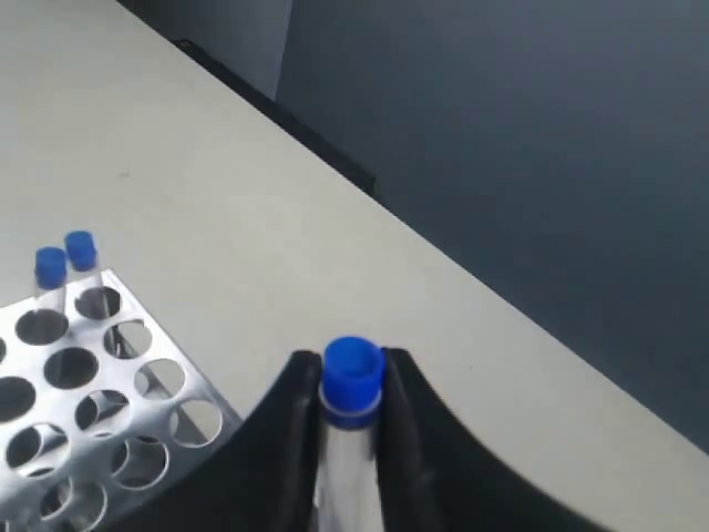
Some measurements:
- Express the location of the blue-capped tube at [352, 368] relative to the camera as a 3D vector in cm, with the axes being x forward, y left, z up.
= (10.4, 0.0, -2.3)
